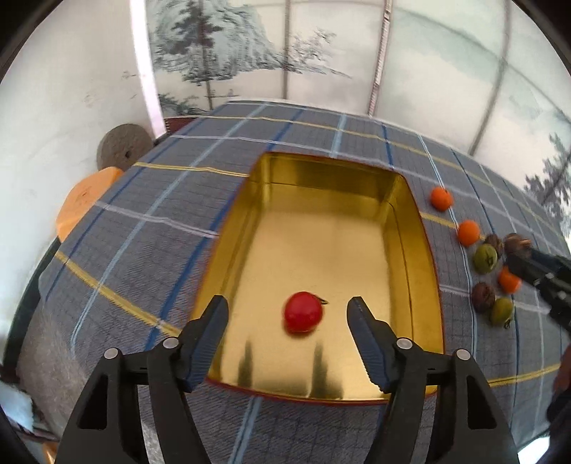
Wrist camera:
The camera depth at the spot at (435, 360) is 2.5 inches.
The z-distance from the camera to the spot at (168, 385) is 2.0 inches.
When the spot at (177, 121) and the spot at (181, 394) are compared by camera distance, the farther is the spot at (177, 121).
